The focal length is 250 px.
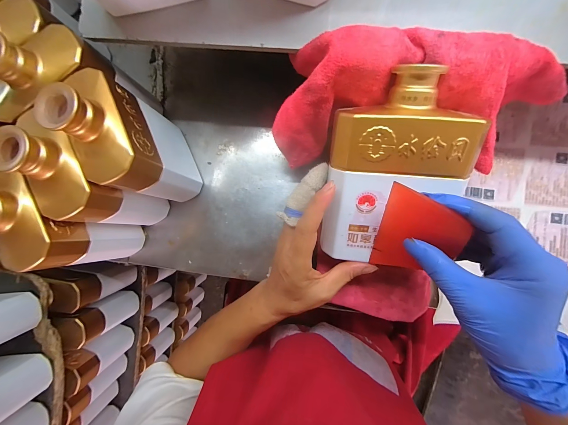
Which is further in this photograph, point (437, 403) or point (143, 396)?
point (437, 403)

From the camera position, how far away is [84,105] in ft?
0.656

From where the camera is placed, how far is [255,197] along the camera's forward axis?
33.9cm

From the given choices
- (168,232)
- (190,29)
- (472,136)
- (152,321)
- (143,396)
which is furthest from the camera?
(152,321)

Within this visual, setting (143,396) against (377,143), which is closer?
(377,143)

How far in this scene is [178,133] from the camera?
1.106ft

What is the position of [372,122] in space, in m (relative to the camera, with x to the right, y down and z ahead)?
(0.065, -0.066, 0.181)

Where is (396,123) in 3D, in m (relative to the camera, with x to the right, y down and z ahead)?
(0.081, -0.065, 0.178)

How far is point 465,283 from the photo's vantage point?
0.169m

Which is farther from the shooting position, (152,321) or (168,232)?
(152,321)

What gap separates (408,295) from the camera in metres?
0.270

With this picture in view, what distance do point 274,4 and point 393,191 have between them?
7.92 inches

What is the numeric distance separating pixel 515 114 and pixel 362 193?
0.268 meters

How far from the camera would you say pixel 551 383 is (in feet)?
0.538

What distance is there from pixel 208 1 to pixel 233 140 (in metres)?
0.150

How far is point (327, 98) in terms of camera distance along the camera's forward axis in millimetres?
215

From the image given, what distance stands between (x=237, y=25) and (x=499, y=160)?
0.346m

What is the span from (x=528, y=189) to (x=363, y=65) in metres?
0.286

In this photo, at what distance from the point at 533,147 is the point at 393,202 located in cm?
26.7

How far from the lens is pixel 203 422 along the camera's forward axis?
8.42 inches

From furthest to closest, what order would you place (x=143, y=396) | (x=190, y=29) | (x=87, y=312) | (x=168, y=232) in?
(x=87, y=312), (x=168, y=232), (x=143, y=396), (x=190, y=29)

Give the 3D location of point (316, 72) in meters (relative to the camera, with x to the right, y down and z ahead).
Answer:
(0.027, -0.116, 0.204)

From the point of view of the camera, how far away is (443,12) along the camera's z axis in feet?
0.689
